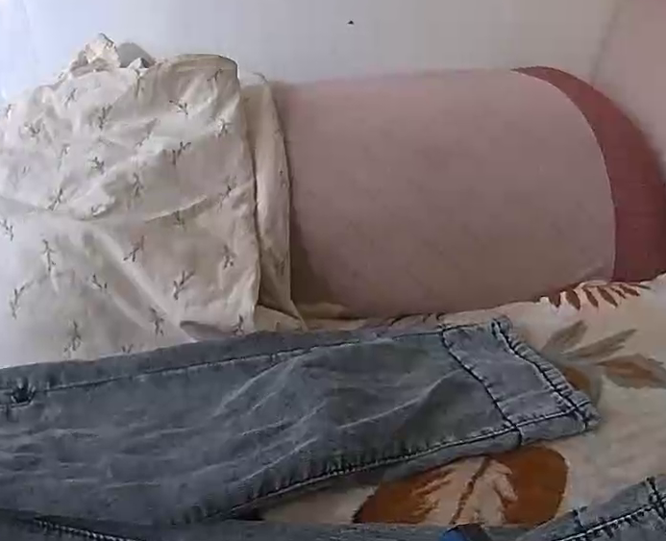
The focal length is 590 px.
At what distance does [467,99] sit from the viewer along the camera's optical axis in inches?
24.15

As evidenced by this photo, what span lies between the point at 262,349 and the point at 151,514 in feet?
0.594

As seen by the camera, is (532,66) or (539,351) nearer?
(539,351)

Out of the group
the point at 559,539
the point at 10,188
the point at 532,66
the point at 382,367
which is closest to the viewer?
the point at 559,539

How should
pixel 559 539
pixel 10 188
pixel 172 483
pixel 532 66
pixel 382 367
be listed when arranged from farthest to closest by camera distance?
pixel 532 66, pixel 10 188, pixel 382 367, pixel 172 483, pixel 559 539

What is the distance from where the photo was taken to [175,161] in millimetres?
506

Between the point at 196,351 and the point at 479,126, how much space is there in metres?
0.364

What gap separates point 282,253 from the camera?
51.8 cm

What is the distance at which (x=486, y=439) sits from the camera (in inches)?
13.88

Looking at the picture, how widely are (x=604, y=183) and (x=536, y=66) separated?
0.282m

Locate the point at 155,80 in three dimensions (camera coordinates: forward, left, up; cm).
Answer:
(53.1, 16.1, 18.7)

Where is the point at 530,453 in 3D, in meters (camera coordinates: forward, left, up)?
(0.347, -0.129, -0.108)

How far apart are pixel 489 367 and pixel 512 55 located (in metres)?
0.558

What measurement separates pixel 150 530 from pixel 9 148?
0.415m

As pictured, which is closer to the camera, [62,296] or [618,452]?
[618,452]

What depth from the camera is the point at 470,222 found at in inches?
22.14

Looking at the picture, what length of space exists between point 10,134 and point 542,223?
1.769ft

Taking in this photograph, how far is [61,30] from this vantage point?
732 mm

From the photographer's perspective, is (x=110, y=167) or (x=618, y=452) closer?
(x=618, y=452)

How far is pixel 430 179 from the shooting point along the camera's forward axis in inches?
22.16

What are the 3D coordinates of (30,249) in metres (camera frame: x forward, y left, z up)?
(0.439, 0.245, 0.023)

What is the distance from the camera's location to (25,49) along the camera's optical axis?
733mm

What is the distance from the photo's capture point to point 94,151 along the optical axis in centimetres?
50.8
